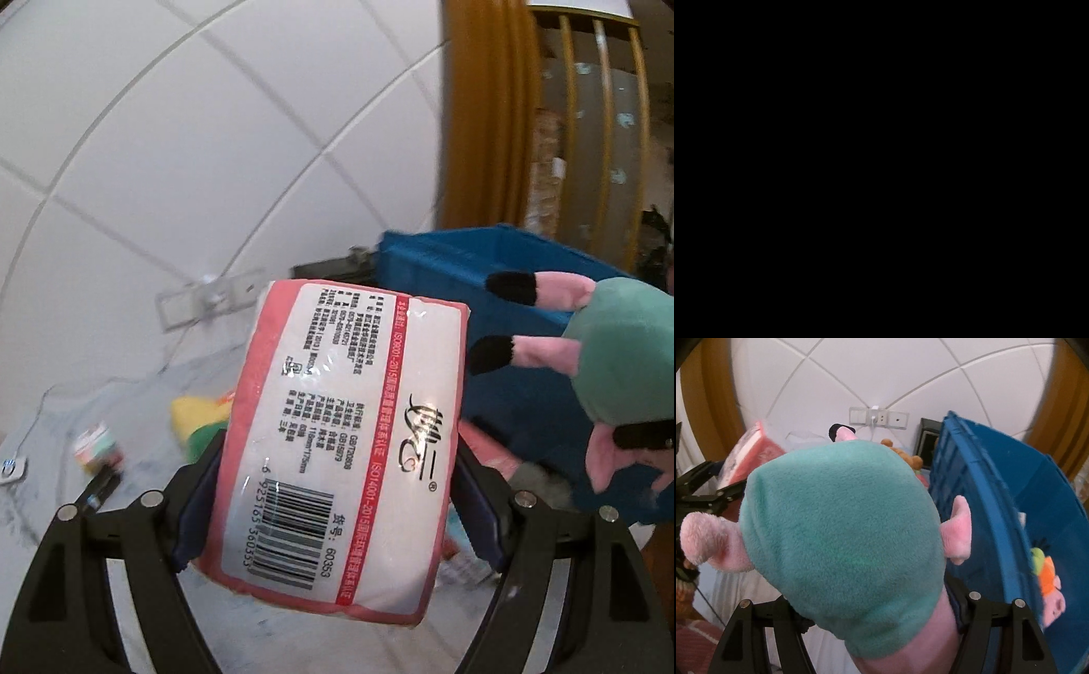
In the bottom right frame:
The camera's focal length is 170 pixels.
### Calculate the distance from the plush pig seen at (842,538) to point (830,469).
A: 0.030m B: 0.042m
A

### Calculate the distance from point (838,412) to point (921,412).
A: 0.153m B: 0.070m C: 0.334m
C

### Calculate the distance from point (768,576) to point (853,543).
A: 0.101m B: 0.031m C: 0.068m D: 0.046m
D

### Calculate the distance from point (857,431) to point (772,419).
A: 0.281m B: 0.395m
B

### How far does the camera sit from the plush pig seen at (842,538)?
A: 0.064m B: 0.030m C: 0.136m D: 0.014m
A

